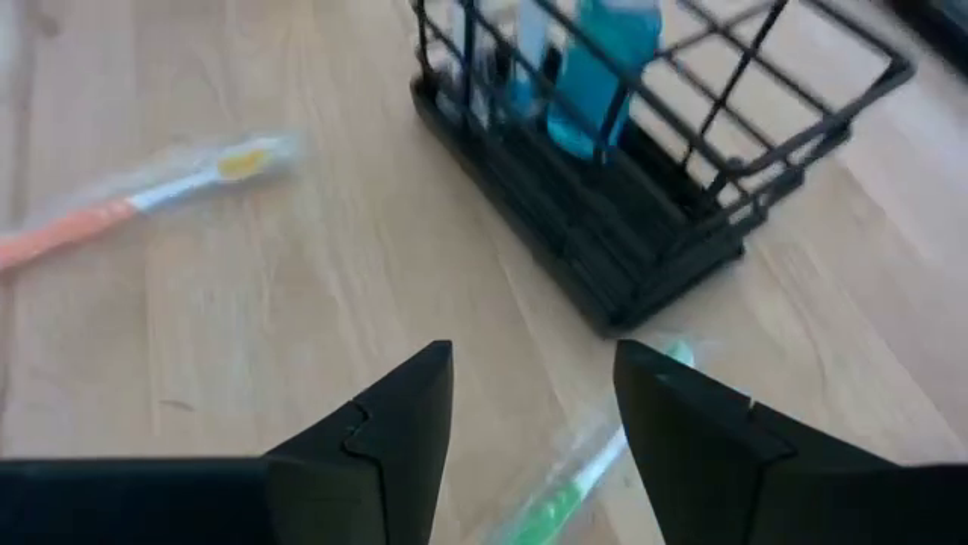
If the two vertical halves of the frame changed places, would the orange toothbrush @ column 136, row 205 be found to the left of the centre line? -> No.
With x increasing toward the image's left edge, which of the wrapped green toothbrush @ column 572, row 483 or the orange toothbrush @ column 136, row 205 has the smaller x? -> The wrapped green toothbrush.
